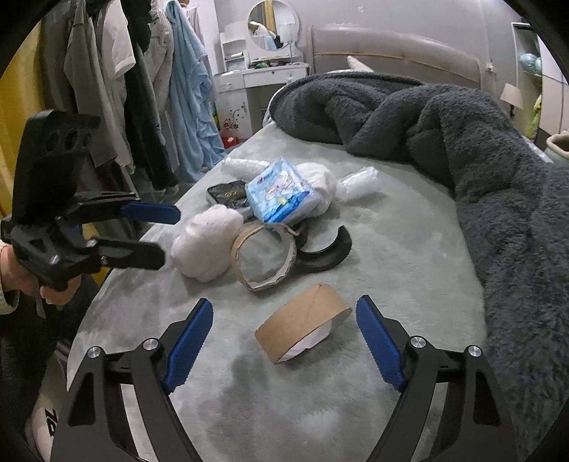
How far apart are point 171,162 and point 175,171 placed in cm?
5.8

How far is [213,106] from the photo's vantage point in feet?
4.838

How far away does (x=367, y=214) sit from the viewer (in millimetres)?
228

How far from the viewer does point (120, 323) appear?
0.144 metres

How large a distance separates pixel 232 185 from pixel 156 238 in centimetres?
11.7

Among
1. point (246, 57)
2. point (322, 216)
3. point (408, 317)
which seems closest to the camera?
point (408, 317)

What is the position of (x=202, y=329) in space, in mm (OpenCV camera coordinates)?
(-41, 46, 99)

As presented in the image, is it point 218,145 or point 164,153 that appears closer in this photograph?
point 164,153

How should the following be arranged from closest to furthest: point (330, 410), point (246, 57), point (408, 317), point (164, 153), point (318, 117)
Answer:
point (330, 410), point (408, 317), point (318, 117), point (164, 153), point (246, 57)

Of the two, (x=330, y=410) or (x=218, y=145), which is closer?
(x=330, y=410)

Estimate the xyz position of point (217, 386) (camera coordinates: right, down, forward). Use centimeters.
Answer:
(-4.3, 9.3, 11.1)

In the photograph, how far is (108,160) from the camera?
0.499m

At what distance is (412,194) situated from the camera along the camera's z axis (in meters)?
0.251

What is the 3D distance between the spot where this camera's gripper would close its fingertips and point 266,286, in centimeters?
3.6

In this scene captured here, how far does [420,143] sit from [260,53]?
72.47 inches

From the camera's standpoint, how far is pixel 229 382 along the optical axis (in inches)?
4.46

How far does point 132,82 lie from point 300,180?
75.9 centimetres

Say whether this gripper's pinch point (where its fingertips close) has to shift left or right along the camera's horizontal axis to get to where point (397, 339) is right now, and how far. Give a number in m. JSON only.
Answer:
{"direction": "right", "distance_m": 0.045}

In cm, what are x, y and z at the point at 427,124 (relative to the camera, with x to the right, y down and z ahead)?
(19.8, -15.9, 22.2)

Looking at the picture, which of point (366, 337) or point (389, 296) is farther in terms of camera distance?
point (389, 296)

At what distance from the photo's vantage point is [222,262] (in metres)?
0.167

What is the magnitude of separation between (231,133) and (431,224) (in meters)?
1.789

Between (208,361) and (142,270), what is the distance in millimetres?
128

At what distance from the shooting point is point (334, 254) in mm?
177

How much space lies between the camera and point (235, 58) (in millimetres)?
1367

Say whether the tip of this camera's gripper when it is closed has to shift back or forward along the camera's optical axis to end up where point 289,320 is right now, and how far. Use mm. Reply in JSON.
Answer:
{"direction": "back", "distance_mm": 21}

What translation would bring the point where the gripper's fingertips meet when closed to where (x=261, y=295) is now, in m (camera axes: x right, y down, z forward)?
(-0.018, 0.007, 0.035)
